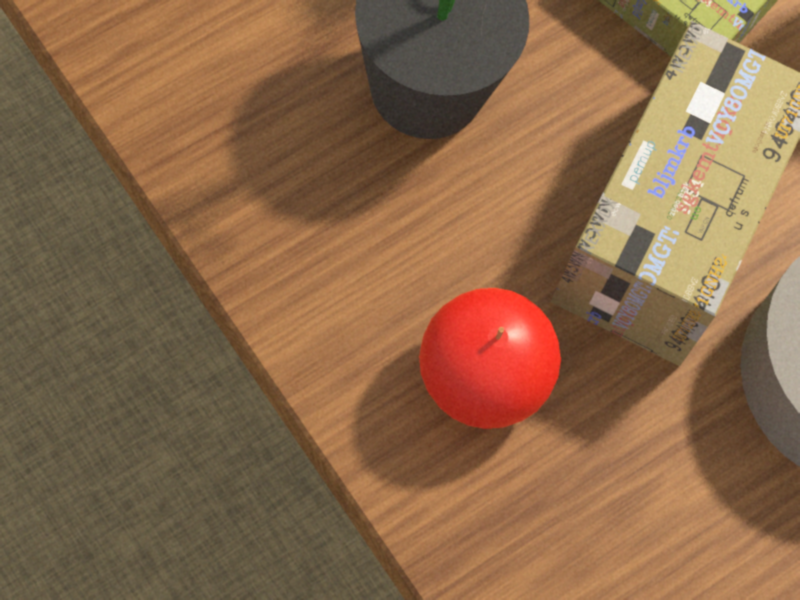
- i need the depth for the box at pixel (685, 196)
I need it in m.
- 0.870 m
- Of pixel (557, 377) and pixel (166, 459), which one is farther from the camera?
- Pixel (166, 459)
- Tell me how far into the scene pixel (780, 303) sits, measured from the camera. I need it in m.
- 0.882 m
- Give me the range from the camera to pixel (655, 40). I need it in m.
- 0.975 m
- Find the distance between the box at pixel (685, 196) and pixel (655, 40). I need it in m.
- 0.135 m
- I want to know how far pixel (629, 151) is from the camera. I need it in m.
- 0.875 m
- At what distance from the camera does pixel (215, 271) appear, in m?
- 0.915 m
- the depth at pixel (349, 444), in m?
- 0.891 m
